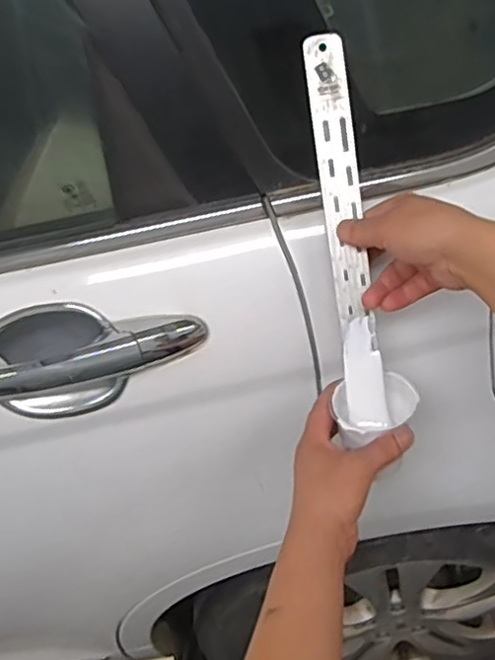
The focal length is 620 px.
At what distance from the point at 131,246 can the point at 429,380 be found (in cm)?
40.0

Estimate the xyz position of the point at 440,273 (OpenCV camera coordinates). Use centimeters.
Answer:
(14.6, -4.2, 44.8)

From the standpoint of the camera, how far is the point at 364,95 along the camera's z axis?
4.526 ft

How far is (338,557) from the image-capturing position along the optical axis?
17.62 inches

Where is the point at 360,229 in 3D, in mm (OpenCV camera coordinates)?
(95, -83, 500)

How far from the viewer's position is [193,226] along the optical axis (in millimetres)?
604

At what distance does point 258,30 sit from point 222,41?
58 millimetres

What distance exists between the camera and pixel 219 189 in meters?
0.580

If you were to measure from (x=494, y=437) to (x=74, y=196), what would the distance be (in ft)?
1.861

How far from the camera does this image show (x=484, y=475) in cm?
78.2

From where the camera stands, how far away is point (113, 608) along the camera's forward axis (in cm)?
111.3

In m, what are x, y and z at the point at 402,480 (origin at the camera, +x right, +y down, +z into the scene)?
(0.209, 0.200, 0.798)

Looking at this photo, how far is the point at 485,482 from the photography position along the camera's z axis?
78.6 centimetres

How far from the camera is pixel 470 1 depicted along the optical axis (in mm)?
1176

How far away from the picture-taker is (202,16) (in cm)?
93.3

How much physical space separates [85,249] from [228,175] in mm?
156
